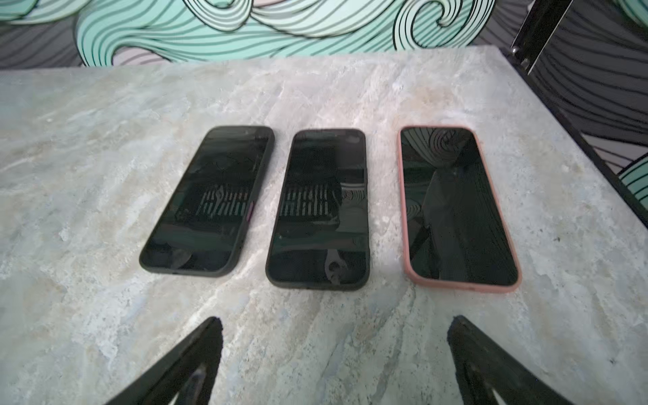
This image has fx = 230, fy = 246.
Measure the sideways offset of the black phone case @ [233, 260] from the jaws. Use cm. 7.2 cm to the left.
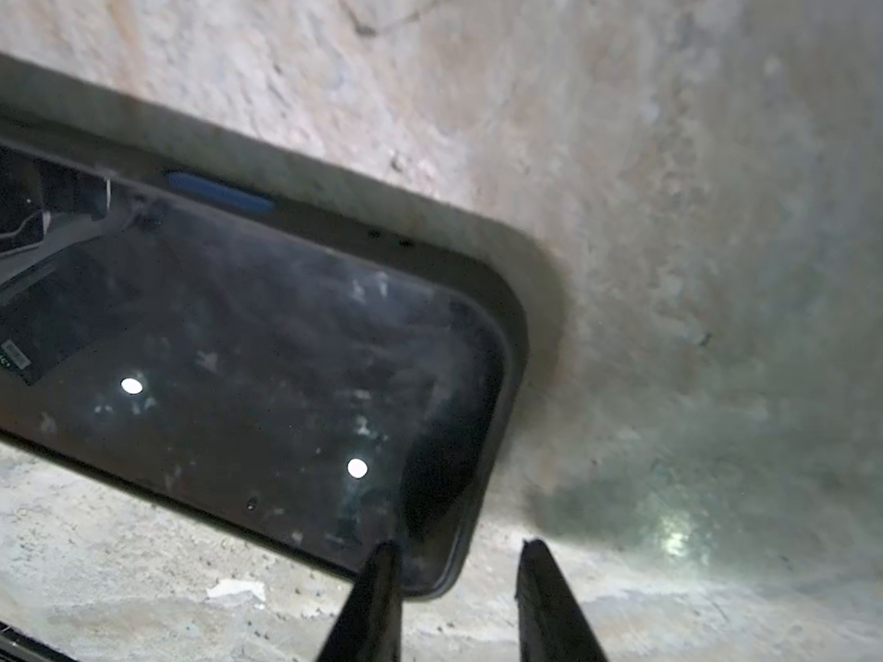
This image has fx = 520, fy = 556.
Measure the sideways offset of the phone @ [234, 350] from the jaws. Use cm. 3.8 cm to the left.
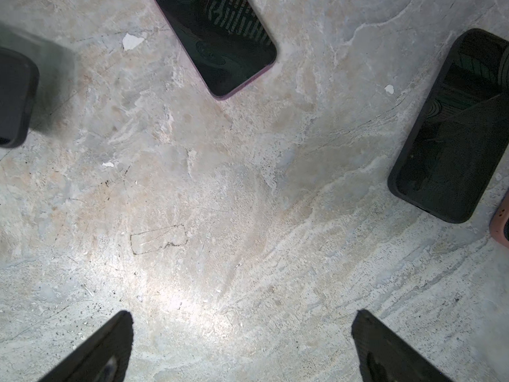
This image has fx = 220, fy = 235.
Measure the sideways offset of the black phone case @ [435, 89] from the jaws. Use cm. 17.8 cm to the right.
